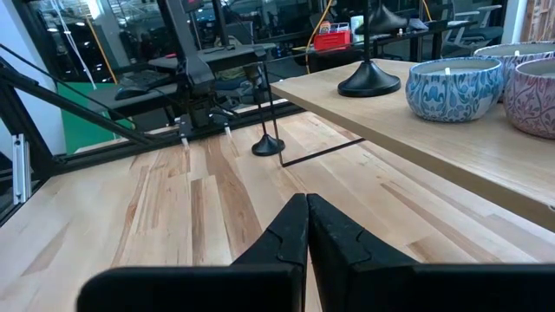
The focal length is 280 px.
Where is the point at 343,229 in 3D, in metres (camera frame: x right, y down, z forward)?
(0.016, 0.019, 0.074)

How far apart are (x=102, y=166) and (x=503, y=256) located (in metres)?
0.737

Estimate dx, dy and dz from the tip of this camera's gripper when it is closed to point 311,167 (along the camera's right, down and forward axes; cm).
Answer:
(4.0, 0.0, 37.4)

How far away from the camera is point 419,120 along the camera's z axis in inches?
8.67

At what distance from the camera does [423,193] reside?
36.8cm

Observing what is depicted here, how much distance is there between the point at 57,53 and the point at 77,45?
0.234m

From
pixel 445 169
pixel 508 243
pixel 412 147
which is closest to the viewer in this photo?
pixel 445 169

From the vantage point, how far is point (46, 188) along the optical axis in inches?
23.03

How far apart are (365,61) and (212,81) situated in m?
0.429

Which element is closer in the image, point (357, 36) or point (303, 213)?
point (303, 213)

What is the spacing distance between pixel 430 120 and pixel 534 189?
9.9cm

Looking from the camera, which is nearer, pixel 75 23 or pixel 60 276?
pixel 60 276

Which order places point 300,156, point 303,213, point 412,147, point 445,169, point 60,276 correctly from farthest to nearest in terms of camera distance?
point 300,156, point 60,276, point 412,147, point 445,169, point 303,213

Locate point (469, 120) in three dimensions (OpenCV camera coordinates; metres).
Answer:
(0.137, -0.026, 0.204)

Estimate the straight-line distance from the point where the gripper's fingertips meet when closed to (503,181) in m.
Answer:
0.102

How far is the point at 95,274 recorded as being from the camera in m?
0.331

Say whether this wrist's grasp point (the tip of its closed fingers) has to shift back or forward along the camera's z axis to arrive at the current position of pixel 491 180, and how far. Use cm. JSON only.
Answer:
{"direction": "forward", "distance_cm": 3.0}

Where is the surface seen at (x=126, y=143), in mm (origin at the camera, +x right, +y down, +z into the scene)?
(-400, -34, 714)

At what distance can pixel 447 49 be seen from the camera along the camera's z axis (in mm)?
3416

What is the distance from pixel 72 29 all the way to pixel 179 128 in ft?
11.260

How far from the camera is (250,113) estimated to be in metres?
0.776

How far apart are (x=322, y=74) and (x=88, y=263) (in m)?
0.411

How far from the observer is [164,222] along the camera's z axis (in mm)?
407

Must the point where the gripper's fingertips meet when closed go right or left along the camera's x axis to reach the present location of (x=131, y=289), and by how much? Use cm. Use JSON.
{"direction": "left", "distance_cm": 2.9}

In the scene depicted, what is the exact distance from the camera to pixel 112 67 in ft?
10.927

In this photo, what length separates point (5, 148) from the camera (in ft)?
2.047

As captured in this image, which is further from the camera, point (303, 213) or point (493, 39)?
point (493, 39)
